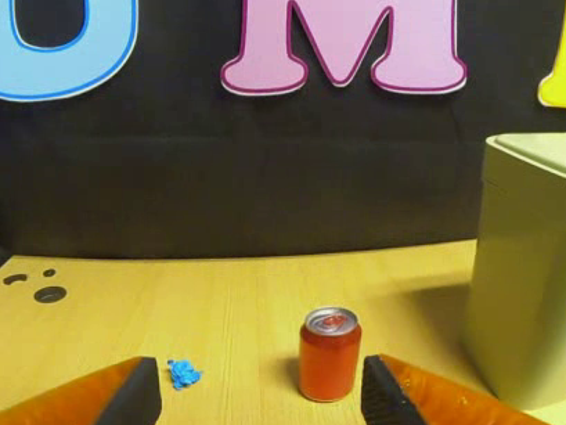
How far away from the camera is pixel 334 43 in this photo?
553 millimetres

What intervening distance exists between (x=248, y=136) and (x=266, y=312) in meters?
0.28

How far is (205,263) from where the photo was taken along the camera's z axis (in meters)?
0.73

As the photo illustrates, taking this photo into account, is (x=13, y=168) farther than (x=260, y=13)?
Yes

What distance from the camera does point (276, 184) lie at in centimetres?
66.6

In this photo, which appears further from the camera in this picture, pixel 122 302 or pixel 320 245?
pixel 320 245

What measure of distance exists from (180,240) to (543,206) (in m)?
0.54

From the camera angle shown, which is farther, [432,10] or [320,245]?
[320,245]

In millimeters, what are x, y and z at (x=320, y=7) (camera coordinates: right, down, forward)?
(53, -305, 526)

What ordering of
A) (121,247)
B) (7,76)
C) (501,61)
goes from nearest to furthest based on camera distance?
(7,76)
(501,61)
(121,247)

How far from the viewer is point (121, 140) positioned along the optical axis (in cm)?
60.2

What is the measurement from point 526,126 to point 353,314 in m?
0.48

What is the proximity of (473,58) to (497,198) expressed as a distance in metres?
0.30

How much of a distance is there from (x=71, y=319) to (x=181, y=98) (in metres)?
0.39

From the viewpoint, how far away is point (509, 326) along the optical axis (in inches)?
16.03

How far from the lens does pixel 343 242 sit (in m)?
0.73

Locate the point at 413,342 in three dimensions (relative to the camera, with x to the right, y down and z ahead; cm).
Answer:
(16.7, 19.2, 53.3)

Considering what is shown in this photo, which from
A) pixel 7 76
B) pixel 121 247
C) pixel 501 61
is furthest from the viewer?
pixel 121 247

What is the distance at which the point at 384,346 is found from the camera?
20.71 inches

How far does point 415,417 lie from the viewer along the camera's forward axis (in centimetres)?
11.2

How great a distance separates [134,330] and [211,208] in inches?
9.53

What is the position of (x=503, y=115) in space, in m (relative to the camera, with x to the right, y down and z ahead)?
(0.353, -0.165, 0.629)

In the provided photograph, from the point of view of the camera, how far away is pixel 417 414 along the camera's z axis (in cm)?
11.4
